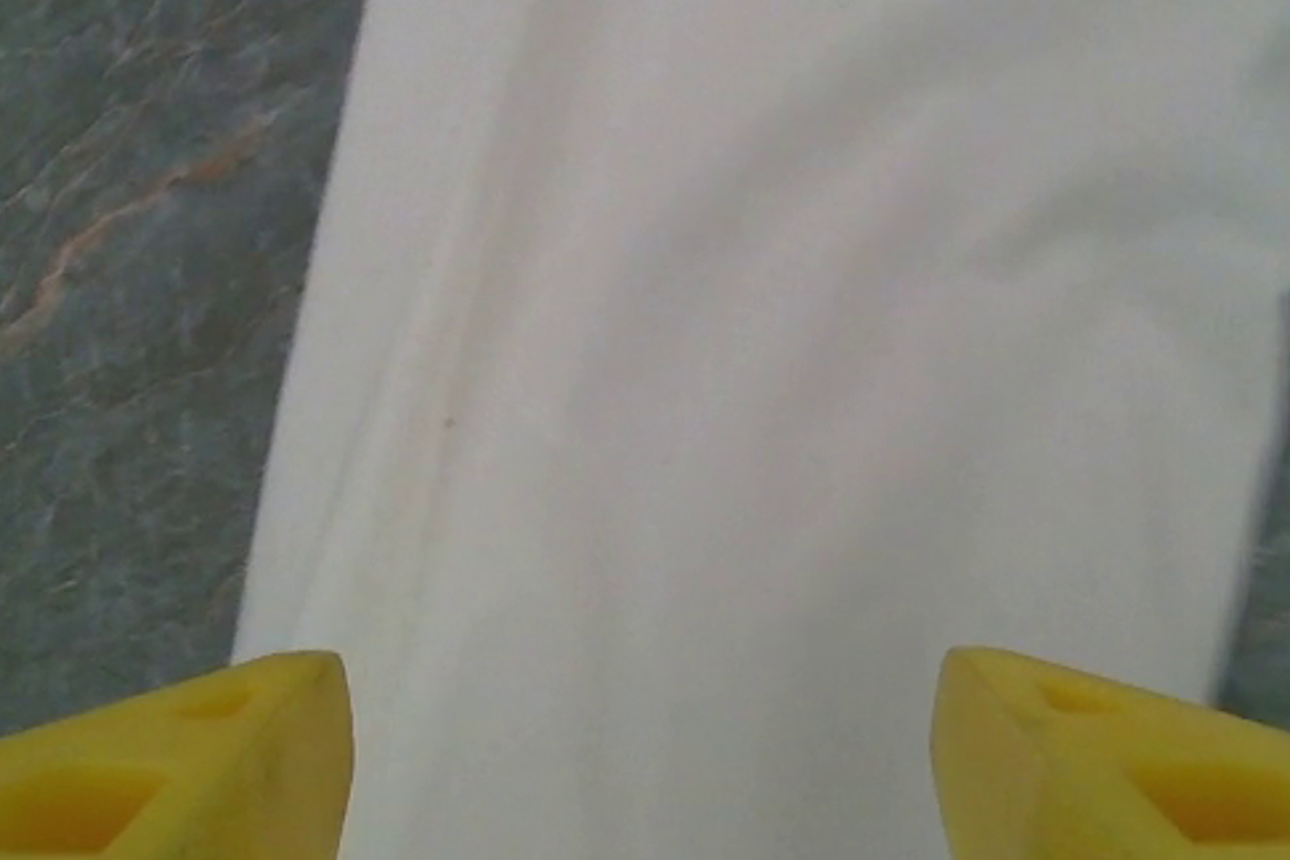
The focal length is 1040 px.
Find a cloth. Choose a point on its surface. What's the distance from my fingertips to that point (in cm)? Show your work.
Where the fingertips would meet: pixel (641, 697), depth ≈ 9.3 cm
Cloth: pixel (829, 221), depth ≈ 19.8 cm
Forward = object depth − fingertip depth = 19.8 − 9.3 = 10.5 cm
Right of the fingertips ≈ 3.6 cm
Down from the fingertips ≈ -5.1 cm
Distance = √(forward² + right² + down²) = √(10.5² + 3.6² + (-5.1)²) = 12.2 cm
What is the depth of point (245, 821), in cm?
7.1
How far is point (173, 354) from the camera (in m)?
0.258
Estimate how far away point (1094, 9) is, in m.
0.186
